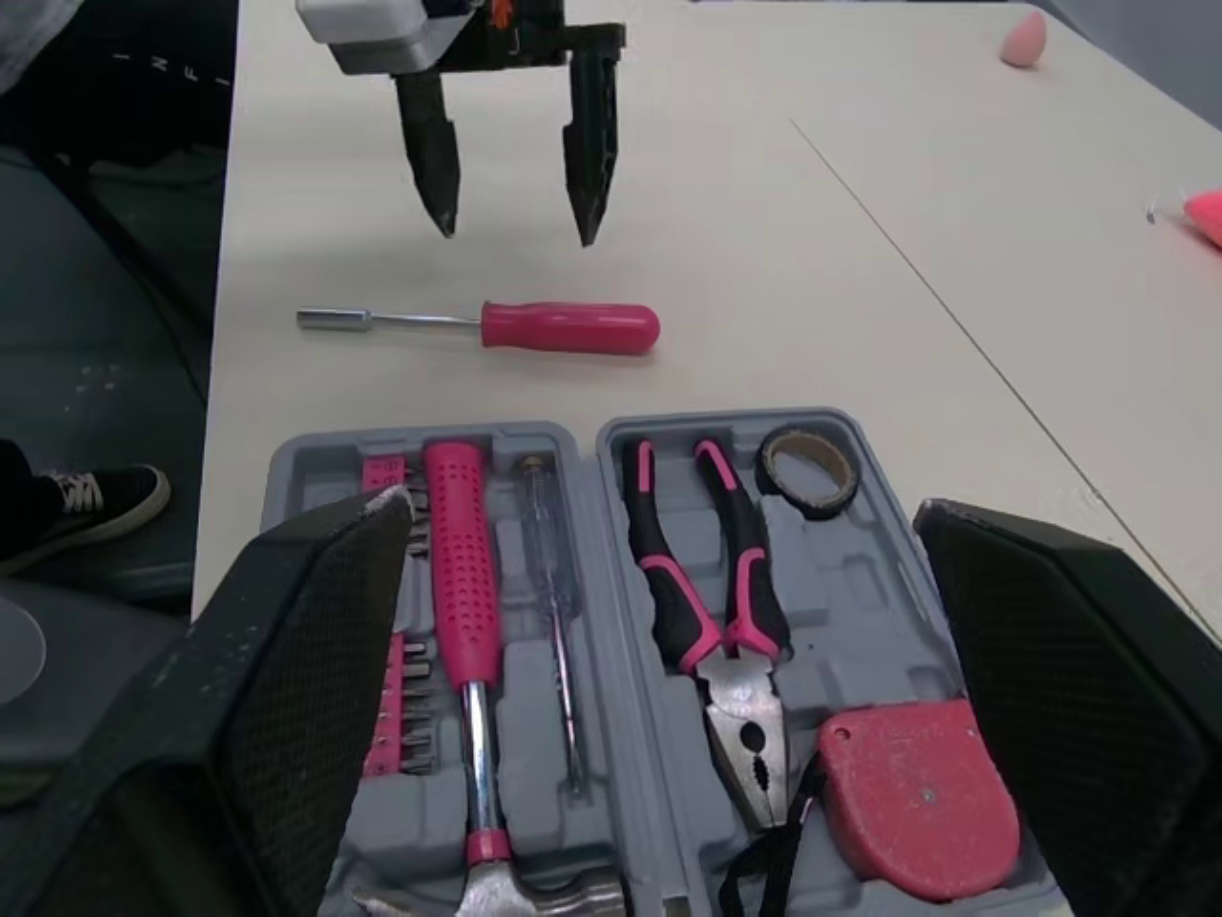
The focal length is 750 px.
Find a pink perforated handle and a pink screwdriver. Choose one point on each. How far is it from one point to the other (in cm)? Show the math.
Pink perforated handle: pixel (464, 577), depth ≈ 26.3 cm
Pink screwdriver: pixel (621, 329), depth ≈ 36.1 cm
Difference across the image ≈ 11.9 cm
Depth difference = 36.1 − 26.3 = 9.8 cm
Distance = √(difference across the image² + depth difference²) = √(11.9² + 9.8²) = 15.4 cm
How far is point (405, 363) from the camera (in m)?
0.352
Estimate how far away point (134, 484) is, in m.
1.032
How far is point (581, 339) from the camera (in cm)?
36.2
